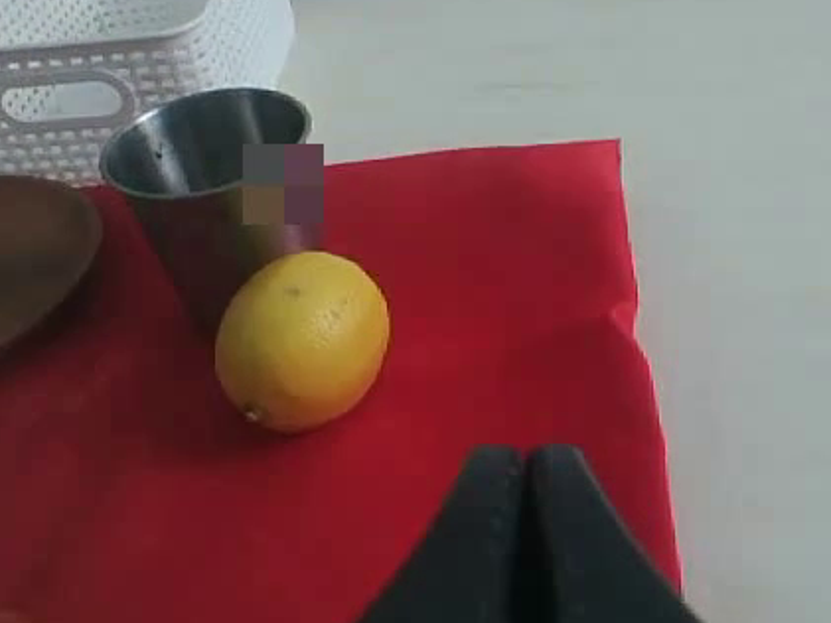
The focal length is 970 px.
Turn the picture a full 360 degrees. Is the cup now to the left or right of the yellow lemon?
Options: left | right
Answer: left
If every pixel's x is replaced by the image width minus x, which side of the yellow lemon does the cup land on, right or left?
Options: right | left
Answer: right
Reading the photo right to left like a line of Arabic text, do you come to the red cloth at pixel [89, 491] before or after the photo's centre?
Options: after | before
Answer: after
